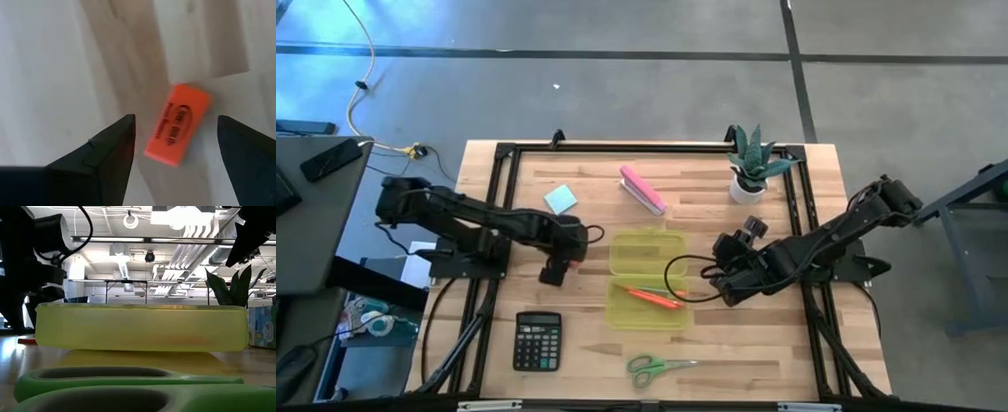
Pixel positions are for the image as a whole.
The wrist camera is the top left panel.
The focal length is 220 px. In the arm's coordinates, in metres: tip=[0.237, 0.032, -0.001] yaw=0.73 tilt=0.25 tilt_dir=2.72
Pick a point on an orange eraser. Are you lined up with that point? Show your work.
Orange eraser: pixel (178, 125)
Where the gripper would land: (181, 120)
Offset right in the picture: about -0.002 m
Offset up in the picture: about -0.002 m
Picture right, in the arm's axes = (cos(yaw), sin(yaw)) = (cos(0.73), sin(0.73)) = (0.745, 0.667)
Picture up, in the arm's axes = (-sin(yaw), cos(yaw)) = (-0.667, 0.745)
Move = offset right * picture right + offset up * picture up = -0.002 * (0.745, 0.667) + (-0.002) * (-0.667, 0.745) = (0.000, -0.003) m
Target = tip + move = (0.237, 0.032) + (0.000, -0.003) = (0.237, 0.029) m
Length of the move = sqrt(0.000^2 + (-0.003)^2) = 0.003 m
Lined up (within 0.02 m)? 0.003 < 0.02, so yes
